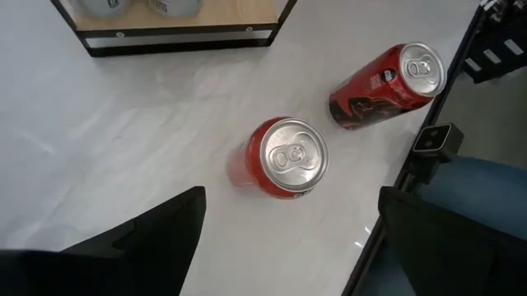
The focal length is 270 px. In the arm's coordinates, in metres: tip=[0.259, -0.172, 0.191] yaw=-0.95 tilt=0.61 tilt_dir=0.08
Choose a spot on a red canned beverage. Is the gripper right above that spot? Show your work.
Red canned beverage: at (399, 81)
Where the gripper would land: (216, 195)
Gap right in the picture ≈ 0.139 m
Gap up in the picture ≈ 0.100 m
Picture right, in the arm's axes = (cos(yaw), sin(yaw)) = (cos(-0.95), sin(-0.95)) = (0.582, -0.813)
Picture up, in the arm's axes = (-sin(yaw), cos(yaw)) = (0.813, 0.582)
Move = gap right * picture right + gap up * picture up = 0.139 * (0.582, -0.813) + 0.100 * (0.813, 0.582) = (0.162, -0.055) m
Target = tip + move = (0.259, -0.172) + (0.162, -0.055) = (0.421, -0.227) m
Length of the move = sqrt(0.162^2 + (-0.055)^2) = 0.171 m
Lined up (within 0.02 m)? 0.171 >= 0.02, so no
